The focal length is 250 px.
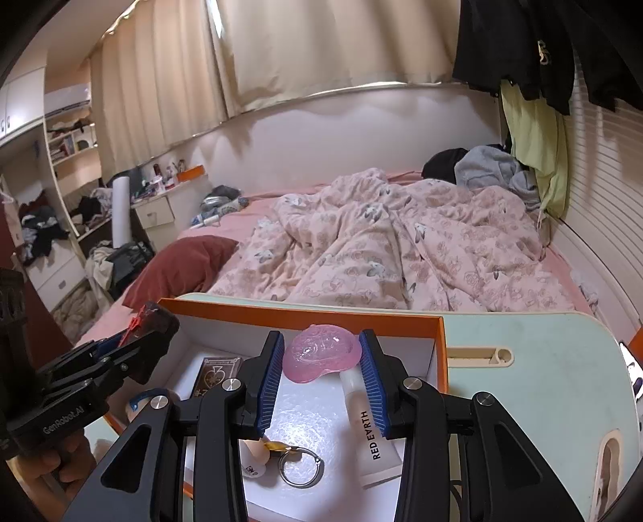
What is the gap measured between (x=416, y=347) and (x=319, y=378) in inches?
3.21

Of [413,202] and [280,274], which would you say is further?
[413,202]

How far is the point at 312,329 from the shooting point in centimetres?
11.8

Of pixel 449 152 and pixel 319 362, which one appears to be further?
pixel 449 152

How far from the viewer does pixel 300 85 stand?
103.3 cm

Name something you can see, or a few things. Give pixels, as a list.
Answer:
- metal key ring (300, 467)

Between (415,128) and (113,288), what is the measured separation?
213.4 cm

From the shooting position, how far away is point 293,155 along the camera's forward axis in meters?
1.323

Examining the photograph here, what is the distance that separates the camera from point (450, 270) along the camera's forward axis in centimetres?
53.1

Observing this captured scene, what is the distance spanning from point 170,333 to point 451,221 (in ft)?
2.389

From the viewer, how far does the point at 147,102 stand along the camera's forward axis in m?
1.125

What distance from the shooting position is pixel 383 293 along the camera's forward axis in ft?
1.439

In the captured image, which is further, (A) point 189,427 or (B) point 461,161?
(B) point 461,161

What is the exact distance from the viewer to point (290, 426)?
151 mm

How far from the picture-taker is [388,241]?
589 mm

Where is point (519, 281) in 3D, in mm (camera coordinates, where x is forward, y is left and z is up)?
(423, -443, -19)

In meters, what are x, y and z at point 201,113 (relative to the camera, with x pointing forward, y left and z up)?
(1.164, 0.744, 0.988)

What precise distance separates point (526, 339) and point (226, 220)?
1456 mm
